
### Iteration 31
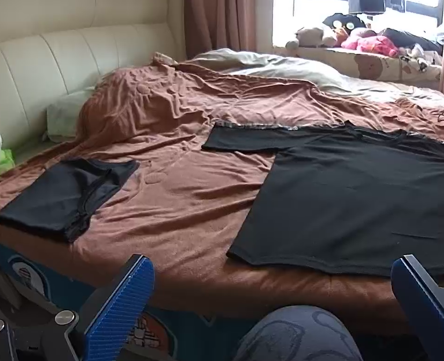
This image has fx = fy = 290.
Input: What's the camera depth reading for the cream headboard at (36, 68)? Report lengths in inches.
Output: About 32.6 inches.
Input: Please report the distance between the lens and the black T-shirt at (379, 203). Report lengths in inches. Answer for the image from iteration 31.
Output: About 19.0 inches.
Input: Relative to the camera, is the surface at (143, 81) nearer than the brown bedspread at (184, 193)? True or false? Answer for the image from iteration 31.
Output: False.

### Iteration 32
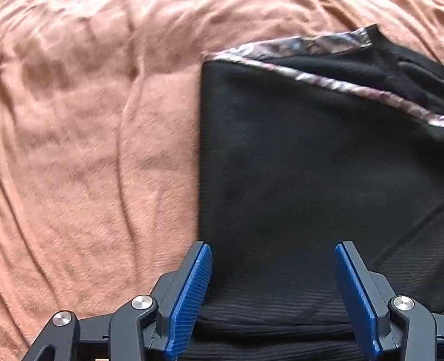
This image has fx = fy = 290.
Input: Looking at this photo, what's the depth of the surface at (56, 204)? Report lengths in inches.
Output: About 7.8 inches.
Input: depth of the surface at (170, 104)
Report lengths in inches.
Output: About 9.1 inches.
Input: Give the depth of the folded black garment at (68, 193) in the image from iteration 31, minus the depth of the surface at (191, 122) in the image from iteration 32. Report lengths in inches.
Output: 13.1 inches.
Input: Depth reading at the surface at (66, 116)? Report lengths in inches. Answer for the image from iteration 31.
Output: About 33.7 inches.

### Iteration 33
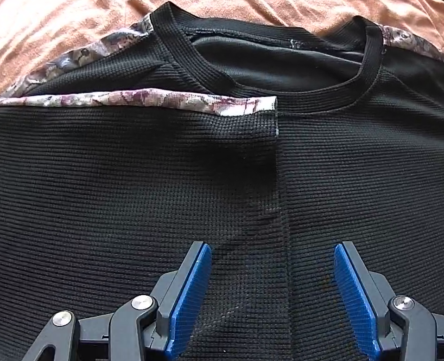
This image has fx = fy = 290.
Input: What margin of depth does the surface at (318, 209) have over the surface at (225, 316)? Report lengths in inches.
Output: About 1.2 inches.

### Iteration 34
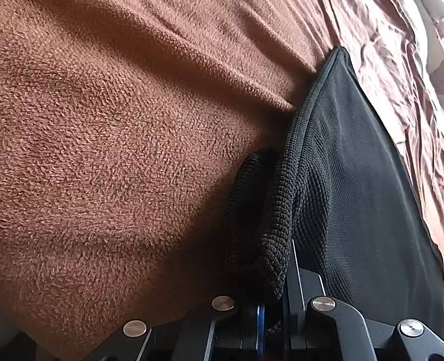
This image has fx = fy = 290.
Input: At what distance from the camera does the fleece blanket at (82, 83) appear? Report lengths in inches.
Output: About 3.9 inches.
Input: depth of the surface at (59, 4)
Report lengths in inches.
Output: About 3.7 inches.
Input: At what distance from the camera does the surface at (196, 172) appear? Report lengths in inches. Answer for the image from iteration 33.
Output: About 6.9 inches.
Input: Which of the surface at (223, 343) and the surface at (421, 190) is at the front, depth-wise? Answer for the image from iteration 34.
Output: The surface at (223, 343).

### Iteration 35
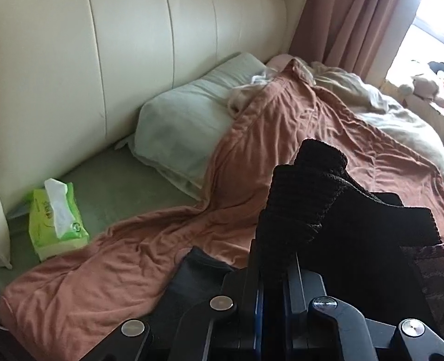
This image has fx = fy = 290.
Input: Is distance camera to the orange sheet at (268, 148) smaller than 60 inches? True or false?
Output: True.
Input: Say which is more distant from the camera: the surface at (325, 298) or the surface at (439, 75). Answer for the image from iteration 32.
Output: The surface at (439, 75).
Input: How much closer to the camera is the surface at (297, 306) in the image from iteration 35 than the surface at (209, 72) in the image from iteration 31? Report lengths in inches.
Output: 49.0 inches.
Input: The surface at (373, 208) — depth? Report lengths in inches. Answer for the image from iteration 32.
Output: About 7.3 inches.
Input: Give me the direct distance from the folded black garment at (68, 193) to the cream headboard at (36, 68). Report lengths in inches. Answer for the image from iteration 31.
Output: About 24.5 inches.
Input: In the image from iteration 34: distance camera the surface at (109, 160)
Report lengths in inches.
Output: About 4.1 inches.
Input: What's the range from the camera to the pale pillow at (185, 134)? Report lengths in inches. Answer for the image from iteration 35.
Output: About 22.5 inches.
